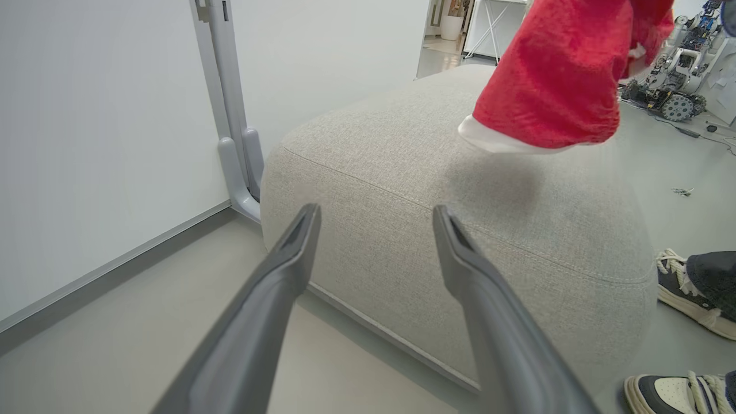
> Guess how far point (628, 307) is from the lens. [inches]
10.4 in
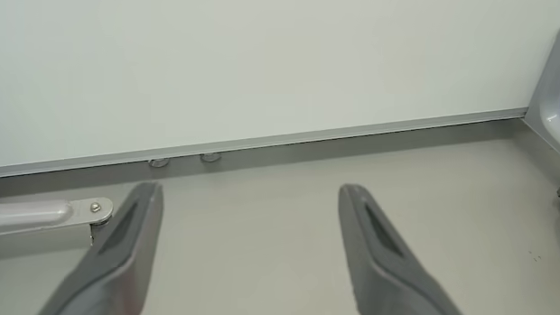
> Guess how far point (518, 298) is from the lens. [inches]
23.3 in
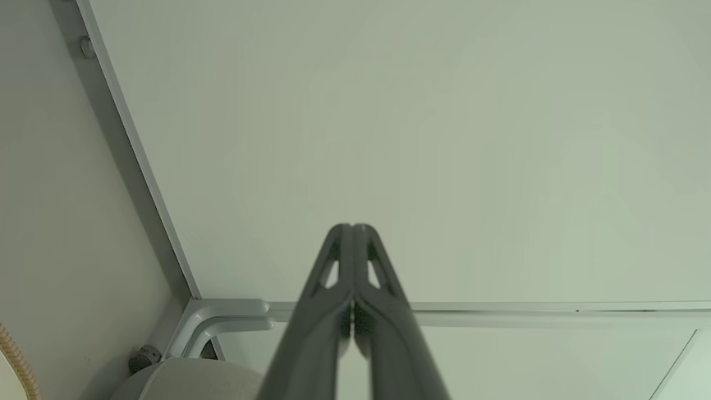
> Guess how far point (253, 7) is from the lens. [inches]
22.5 in
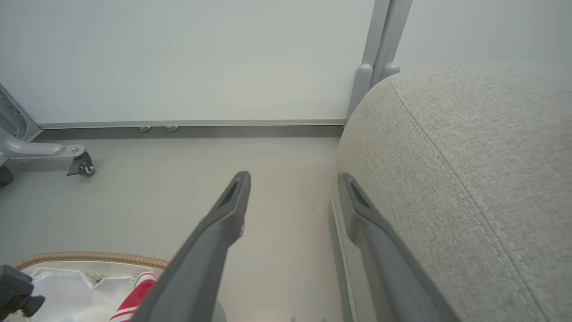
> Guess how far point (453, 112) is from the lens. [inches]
7.7 in
